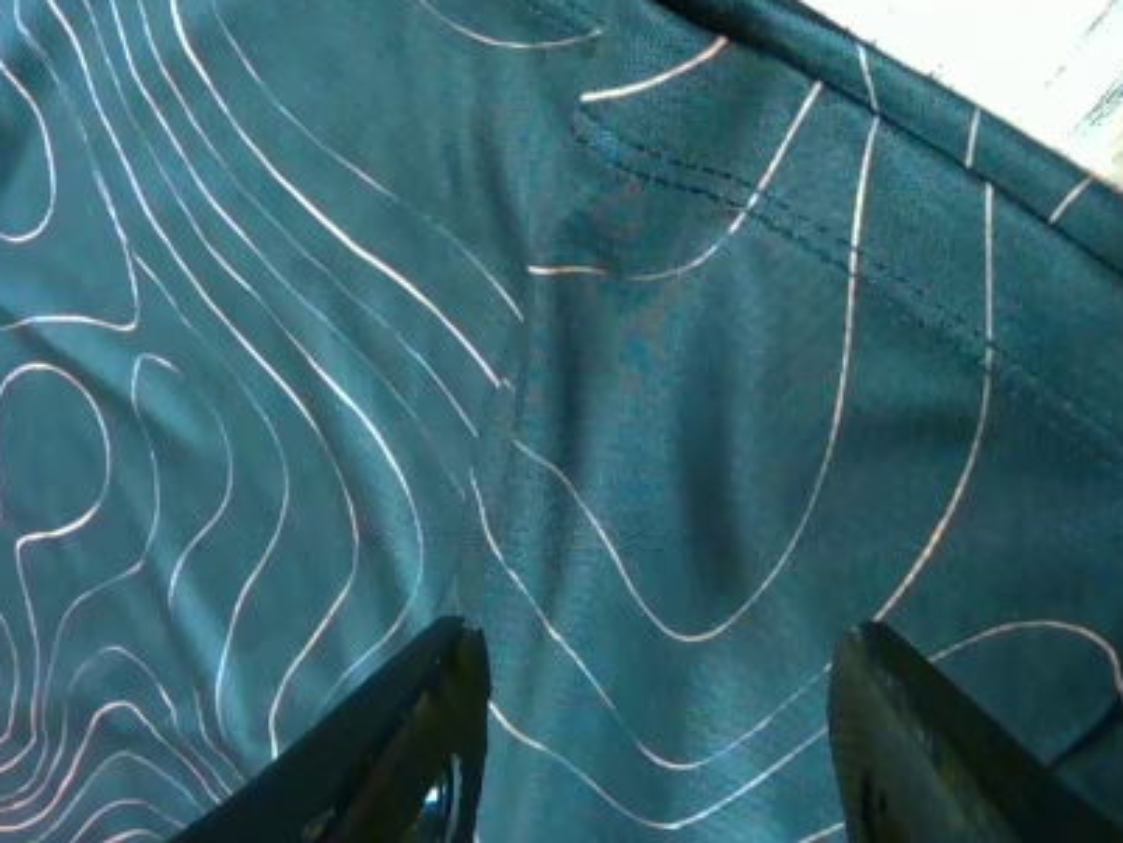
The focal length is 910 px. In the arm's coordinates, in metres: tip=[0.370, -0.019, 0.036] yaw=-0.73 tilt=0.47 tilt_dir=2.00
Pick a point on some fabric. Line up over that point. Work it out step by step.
Fabric: pixel (480, 287)
Where the gripper would land: (784, 507)
Offset right in the picture ≈ -0.054 m
Offset up in the picture ≈ 0.028 m
Picture right, in the arm's axes = (cos(yaw), sin(yaw)) = (cos(-0.73), sin(-0.73)) = (0.745, -0.667)
Picture up, in the arm's axes = (-sin(yaw), cos(yaw)) = (0.667, 0.745)
Move = offset right · picture right + offset up · picture up = -0.054 · (0.745, -0.667) + 0.028 · (0.667, 0.745) = (-0.022, 0.057) m
New position = tip + move = (0.370, -0.019) + (-0.022, 0.057) = (0.348, 0.038) m
Distance to move = √((-0.022)² + 0.057²) = 0.061 m
Already lined up (within 0.02 m)? 0.061 ≥ 0.02, so no
